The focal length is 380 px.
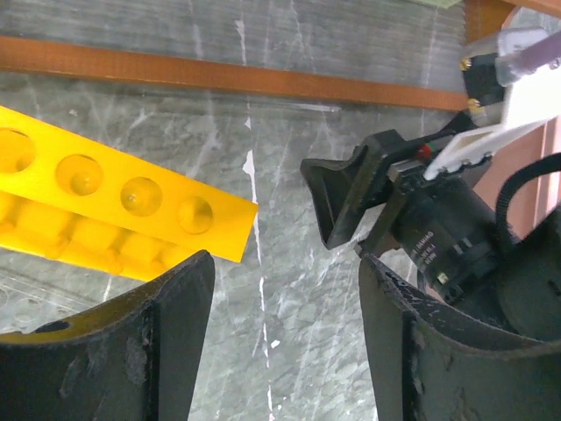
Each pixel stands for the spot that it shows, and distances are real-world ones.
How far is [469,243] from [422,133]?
0.840ft

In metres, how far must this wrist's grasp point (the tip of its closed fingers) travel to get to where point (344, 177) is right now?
0.105

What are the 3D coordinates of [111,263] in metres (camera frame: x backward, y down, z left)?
(-0.278, 0.038, 0.121)

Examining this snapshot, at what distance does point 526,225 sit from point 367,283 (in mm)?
252

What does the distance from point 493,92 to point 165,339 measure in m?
0.169

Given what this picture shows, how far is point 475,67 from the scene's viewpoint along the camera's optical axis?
171 millimetres

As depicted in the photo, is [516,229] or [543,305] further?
[516,229]

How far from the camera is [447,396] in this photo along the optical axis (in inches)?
2.31

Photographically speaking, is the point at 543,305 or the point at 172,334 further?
the point at 543,305

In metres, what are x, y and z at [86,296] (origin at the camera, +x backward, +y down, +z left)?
(-0.283, 0.063, 0.142)

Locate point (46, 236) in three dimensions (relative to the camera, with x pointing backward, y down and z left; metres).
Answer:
(-0.260, 0.017, 0.156)

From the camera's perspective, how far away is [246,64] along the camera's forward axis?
333mm

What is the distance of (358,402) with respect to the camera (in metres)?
0.388

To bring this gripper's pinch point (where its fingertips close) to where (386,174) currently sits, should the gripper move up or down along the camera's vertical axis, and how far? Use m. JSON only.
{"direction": "up", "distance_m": 0.038}

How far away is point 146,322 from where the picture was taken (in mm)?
86

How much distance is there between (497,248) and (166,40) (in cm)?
28.0

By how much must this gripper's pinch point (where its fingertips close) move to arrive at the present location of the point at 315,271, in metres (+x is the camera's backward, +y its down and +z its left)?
(-0.215, 0.040, -0.032)

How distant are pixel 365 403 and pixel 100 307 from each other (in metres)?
0.373

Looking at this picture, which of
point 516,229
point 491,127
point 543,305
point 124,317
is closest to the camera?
point 124,317

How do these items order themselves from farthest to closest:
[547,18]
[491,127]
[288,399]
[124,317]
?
[547,18], [288,399], [491,127], [124,317]

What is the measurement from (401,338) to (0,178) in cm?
19.6

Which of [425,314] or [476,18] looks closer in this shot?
[425,314]

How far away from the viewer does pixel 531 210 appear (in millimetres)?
301

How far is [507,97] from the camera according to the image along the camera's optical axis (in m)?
0.163

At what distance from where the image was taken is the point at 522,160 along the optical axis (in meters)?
0.320

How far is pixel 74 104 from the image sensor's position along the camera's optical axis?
0.279m

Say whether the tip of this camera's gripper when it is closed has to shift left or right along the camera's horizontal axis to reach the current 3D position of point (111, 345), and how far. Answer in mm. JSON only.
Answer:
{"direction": "left", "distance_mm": 33}
